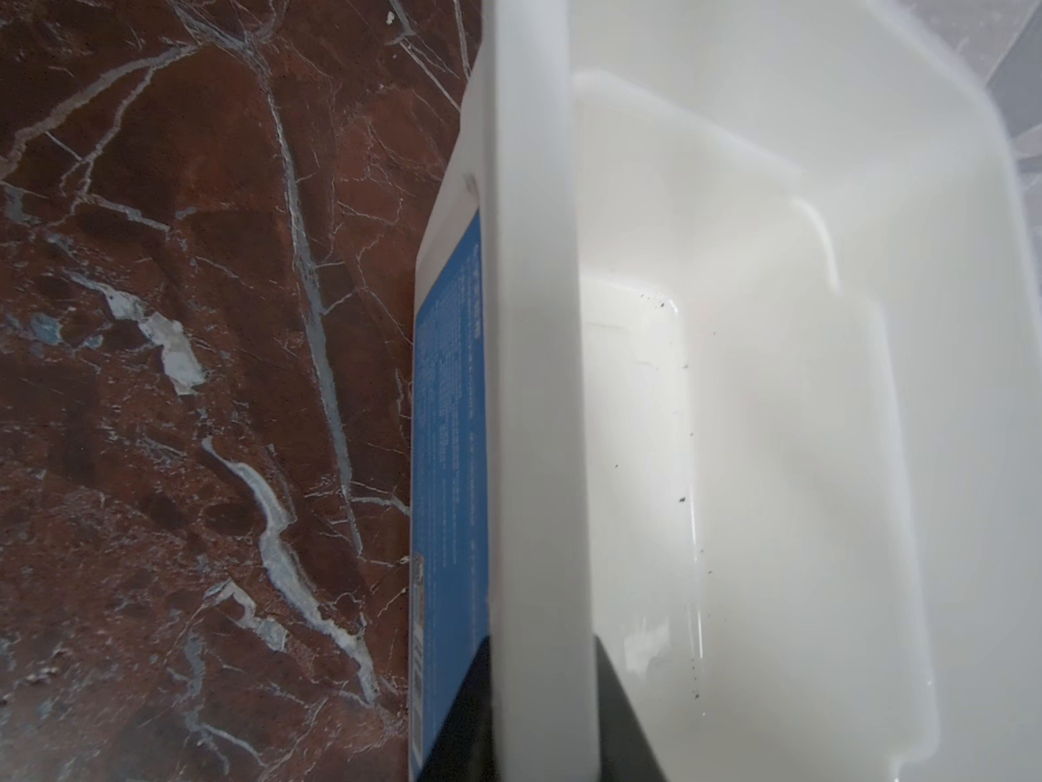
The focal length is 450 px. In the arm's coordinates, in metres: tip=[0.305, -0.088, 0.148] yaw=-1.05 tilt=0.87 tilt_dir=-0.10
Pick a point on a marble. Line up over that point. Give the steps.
Marble: pixel (169, 169)
Going straight down, the gripper lands at: (430, 613)
Gap right in the image ≈ -0.089 m
Gap up in the image ≈ 0.162 m
Image right, in the arm's axes = (cos(yaw), sin(yaw)) = (cos(-1.05), sin(-1.05)) = (0.498, -0.867)
Image up, in the arm's axes = (-sin(yaw), cos(yaw)) = (0.867, 0.498)
Move = gap right * image right + gap up * image up = -0.089 * (0.498, -0.867) + 0.162 * (0.867, 0.498) = (0.096, 0.158) m
New position = tip + move = (0.305, -0.088) + (0.096, 0.158) = (0.401, 0.070) m
Distance to move = sqrt(0.096^2 + 0.158^2) = 0.185 m
Already lined up (within 0.02 m)? 0.185 >= 0.02, so no
